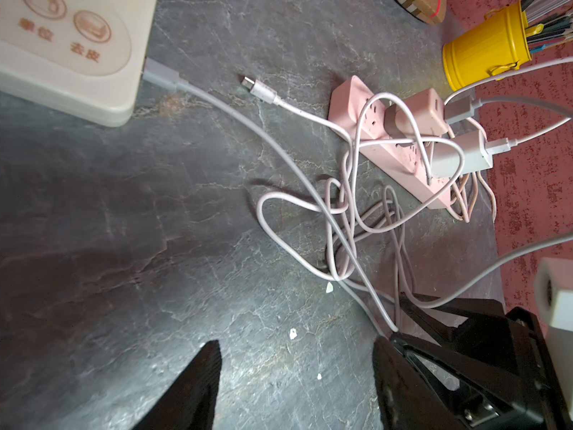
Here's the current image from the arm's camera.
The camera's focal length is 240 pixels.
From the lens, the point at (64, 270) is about 10.9 centimeters away.
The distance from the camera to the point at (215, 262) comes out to 14.9 centimeters.
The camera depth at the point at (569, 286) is 12.8 centimeters.
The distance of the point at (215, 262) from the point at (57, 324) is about 7.1 centimeters.
